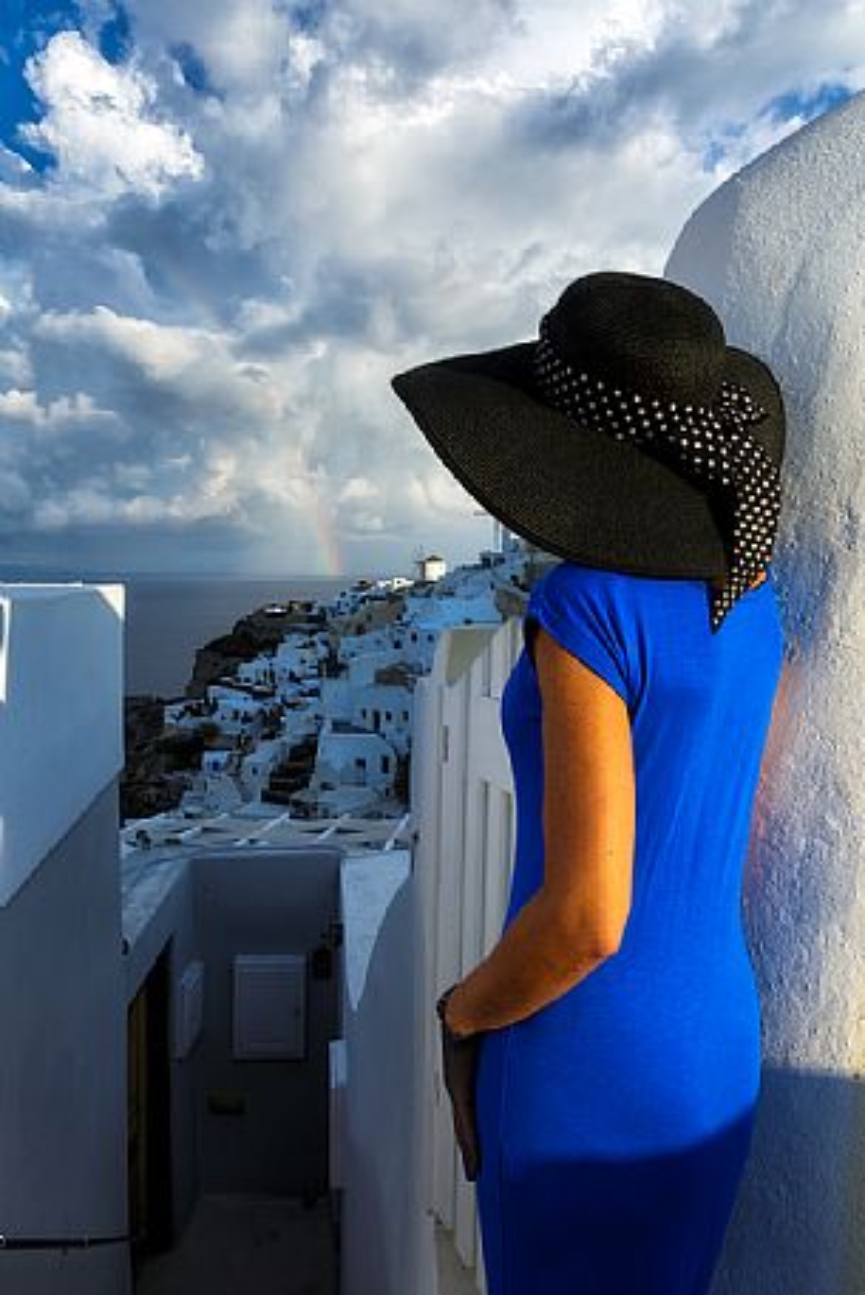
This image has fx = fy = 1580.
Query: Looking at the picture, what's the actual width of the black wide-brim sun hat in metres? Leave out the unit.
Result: 0.39
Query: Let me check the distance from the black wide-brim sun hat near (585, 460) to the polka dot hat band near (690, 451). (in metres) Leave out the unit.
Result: 0.11
